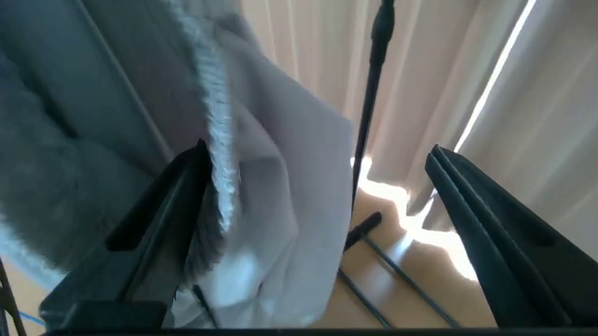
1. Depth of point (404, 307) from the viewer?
90.9cm.
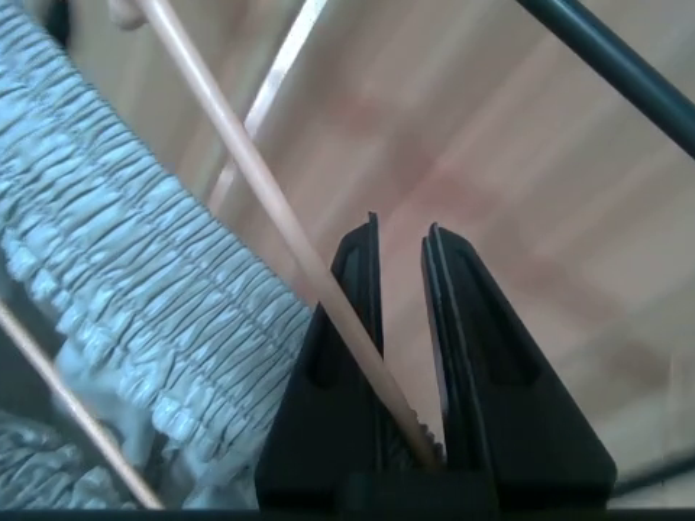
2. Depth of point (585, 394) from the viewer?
82.2cm.
